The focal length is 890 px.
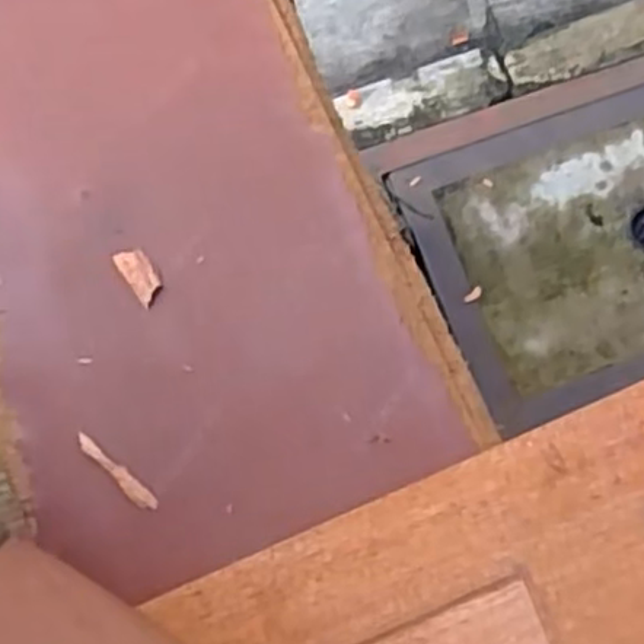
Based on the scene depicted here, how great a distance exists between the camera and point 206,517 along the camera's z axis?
1.262 ft

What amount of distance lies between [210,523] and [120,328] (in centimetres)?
9.4

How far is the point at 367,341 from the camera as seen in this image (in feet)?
1.30

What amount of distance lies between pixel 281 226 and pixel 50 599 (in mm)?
187

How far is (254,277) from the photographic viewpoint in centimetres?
40.6

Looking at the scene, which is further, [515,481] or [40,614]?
[515,481]

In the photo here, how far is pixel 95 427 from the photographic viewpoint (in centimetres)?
39.7

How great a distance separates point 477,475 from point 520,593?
4.6cm

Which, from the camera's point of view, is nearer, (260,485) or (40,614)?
(40,614)

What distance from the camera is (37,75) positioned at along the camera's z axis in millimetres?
434

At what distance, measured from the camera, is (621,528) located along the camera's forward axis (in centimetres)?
34.3

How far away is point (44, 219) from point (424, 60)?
1.11 metres

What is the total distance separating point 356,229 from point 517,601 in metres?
0.17

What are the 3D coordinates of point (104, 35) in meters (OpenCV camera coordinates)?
(-0.107, -0.142, 0.438)

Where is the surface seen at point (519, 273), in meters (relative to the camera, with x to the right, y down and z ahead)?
(0.291, -0.072, 1.282)

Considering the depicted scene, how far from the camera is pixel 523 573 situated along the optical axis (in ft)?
1.12

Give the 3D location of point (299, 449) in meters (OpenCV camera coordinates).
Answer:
(-0.009, 0.054, 0.389)

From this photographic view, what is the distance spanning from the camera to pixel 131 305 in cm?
40.4

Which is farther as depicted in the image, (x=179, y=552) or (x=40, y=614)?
(x=179, y=552)

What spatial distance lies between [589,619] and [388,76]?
3.940 ft

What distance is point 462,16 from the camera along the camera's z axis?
1406 mm

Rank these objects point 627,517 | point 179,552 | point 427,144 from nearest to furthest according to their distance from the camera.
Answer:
point 627,517 → point 179,552 → point 427,144

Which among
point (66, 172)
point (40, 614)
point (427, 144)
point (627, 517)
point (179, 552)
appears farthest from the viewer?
point (427, 144)
